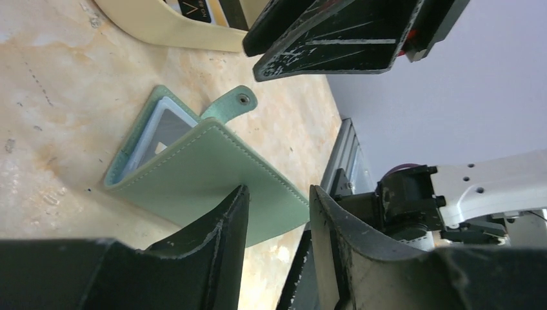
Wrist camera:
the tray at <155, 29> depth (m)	0.172
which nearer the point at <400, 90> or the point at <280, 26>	point at <280, 26>
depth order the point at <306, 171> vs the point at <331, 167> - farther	point at <331, 167>
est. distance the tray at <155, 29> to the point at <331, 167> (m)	0.374
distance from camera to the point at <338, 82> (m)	0.660
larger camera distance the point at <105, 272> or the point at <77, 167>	point at <77, 167>
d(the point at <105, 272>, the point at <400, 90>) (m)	0.680
